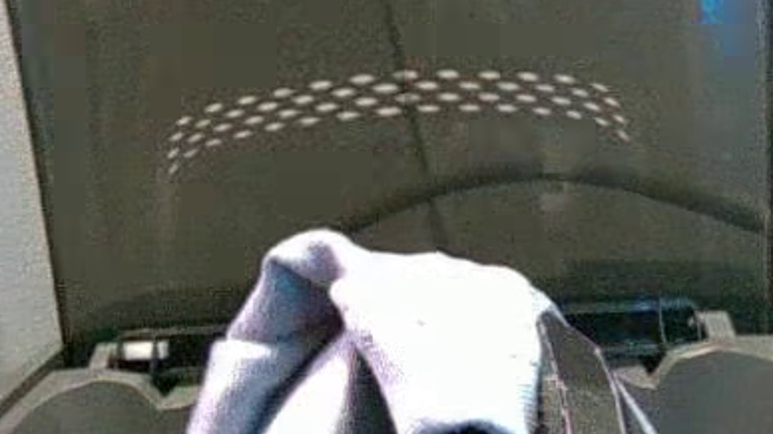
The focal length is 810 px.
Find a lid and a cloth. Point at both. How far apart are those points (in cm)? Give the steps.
Lid: at (465, 26), depth ~ 43.9 cm
Cloth: at (357, 355), depth ~ 9.6 cm
Offset in the image plane ~ 13.6 cm
Depth offset = 43.9 - 9.6 = 34.3 cm
Distance = sqrt(offset in the image plane**2 + depth offset**2) = sqrt(13.6**2 + 34.3**2) = 36.9 cm
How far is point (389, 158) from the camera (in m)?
0.464
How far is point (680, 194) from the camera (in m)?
0.451
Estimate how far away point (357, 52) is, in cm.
44.7
